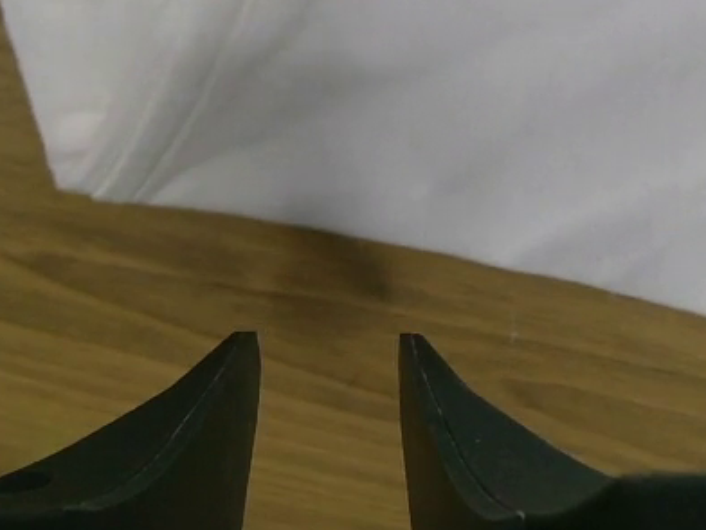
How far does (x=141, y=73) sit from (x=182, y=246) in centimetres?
4.1

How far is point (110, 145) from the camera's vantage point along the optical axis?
138 millimetres

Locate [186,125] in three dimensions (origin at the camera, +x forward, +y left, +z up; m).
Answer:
(0.134, 0.032, 0.027)

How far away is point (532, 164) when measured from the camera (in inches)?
5.29

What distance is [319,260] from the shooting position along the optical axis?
15.4cm

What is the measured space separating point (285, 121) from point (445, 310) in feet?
0.192

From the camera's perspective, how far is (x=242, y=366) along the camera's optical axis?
12.5 centimetres

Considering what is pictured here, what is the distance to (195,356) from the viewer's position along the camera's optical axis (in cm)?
17.9

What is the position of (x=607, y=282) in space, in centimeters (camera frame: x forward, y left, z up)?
(15.3, -5.5, -0.4)

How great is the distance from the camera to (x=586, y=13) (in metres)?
0.114

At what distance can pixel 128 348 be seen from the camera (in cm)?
17.8

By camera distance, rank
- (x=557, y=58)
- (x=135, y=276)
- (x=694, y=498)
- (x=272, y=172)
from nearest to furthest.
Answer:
(x=694, y=498), (x=557, y=58), (x=272, y=172), (x=135, y=276)

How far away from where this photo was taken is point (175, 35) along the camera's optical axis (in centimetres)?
12.2

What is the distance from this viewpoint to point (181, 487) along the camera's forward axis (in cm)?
8.3

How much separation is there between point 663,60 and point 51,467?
0.111 meters

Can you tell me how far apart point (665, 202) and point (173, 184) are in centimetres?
9.8

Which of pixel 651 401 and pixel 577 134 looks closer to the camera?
pixel 577 134

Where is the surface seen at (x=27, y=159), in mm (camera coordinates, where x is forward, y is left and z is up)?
(142, 66, 21)

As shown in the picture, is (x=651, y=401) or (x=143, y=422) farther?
(x=651, y=401)

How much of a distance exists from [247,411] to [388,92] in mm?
63

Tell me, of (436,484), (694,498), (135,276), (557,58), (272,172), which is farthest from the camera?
(135,276)

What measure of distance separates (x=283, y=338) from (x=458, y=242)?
0.166 feet

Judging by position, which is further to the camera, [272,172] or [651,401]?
[651,401]
